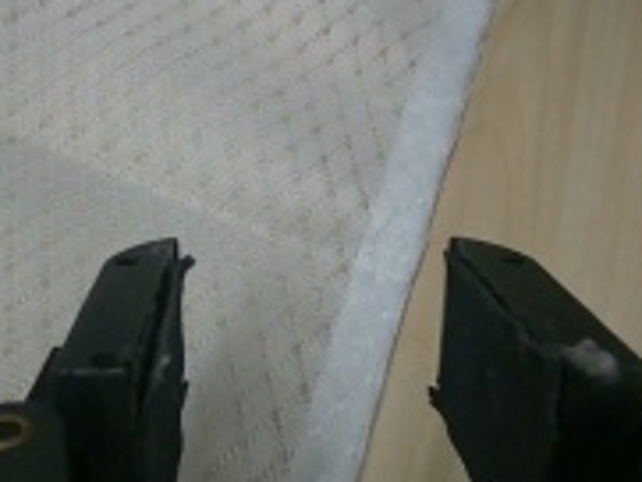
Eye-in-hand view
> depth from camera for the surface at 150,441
7.2 cm
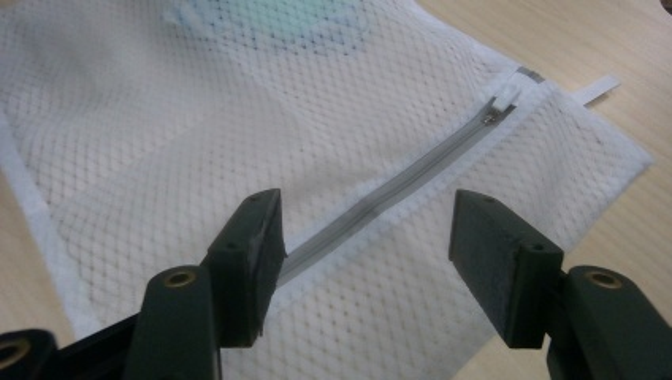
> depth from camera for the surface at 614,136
20.3 cm
